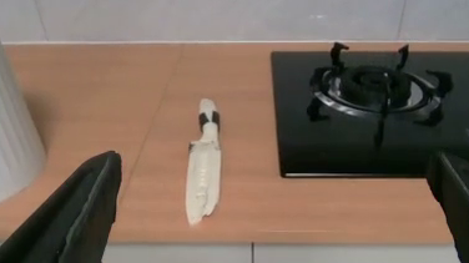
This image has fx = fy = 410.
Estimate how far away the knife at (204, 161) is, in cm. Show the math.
True size ≈ 4.1 cm
Edges: (189, 161), (220, 163)
Size in the image = √((220 − 189)² + (163 − 161)²) = 31 px
Distance from the camera = focal length × true size / size in the image = 410 × 4.1 / 31 = 54.2 cm
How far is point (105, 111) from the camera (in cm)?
66.2
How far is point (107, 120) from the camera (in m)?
0.641
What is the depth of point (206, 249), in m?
0.473
